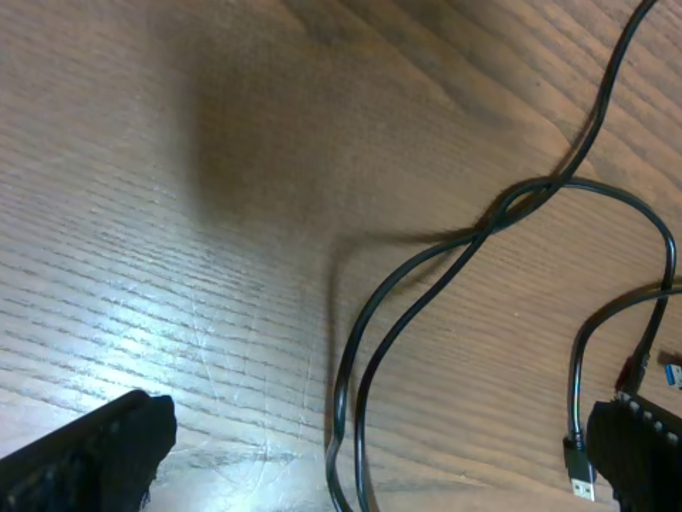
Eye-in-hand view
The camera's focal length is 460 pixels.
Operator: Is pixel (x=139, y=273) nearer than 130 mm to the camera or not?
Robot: no
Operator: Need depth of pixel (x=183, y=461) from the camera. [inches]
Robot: 8.4 in
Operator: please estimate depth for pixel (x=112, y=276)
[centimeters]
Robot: 19.5 cm
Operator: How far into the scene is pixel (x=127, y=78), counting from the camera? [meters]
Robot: 0.184 m
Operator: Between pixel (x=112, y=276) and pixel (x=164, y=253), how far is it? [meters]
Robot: 0.021 m
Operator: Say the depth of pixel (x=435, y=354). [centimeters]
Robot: 23.1 cm
